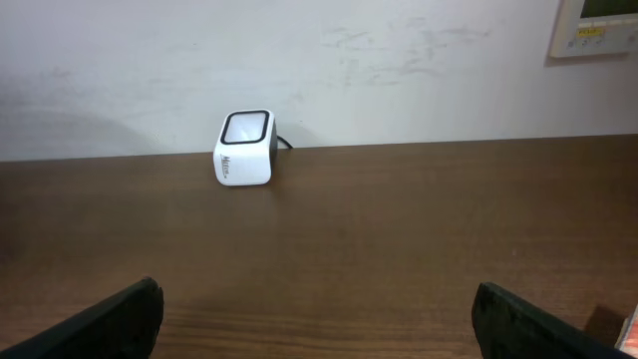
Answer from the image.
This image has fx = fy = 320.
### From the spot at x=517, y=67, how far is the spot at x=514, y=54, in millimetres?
Roughly 23 mm in a straight line.

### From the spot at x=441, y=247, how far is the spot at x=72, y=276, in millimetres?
Roughly 420 mm in a straight line.

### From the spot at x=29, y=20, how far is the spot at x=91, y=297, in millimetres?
Roughly 546 mm in a straight line.

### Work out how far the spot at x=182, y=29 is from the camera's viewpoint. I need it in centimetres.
Approximately 55.6 cm.

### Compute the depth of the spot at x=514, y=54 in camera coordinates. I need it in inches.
It's 20.6 in away.

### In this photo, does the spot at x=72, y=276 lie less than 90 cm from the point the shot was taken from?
yep

